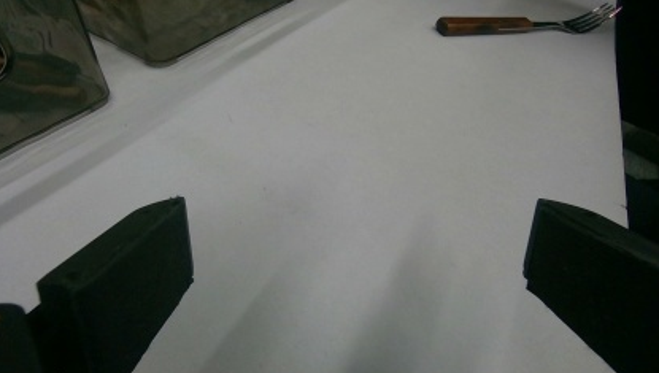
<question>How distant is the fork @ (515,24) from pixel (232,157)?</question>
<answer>0.289 m.</answer>
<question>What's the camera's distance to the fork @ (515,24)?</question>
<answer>0.310 m.</answer>
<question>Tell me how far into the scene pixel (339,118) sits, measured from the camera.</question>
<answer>0.200 m.</answer>
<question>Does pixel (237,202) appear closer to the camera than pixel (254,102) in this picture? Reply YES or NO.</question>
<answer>YES.</answer>
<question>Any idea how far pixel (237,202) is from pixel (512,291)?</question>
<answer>0.125 m.</answer>
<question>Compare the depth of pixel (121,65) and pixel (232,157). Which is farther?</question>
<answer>Pixel (121,65).</answer>
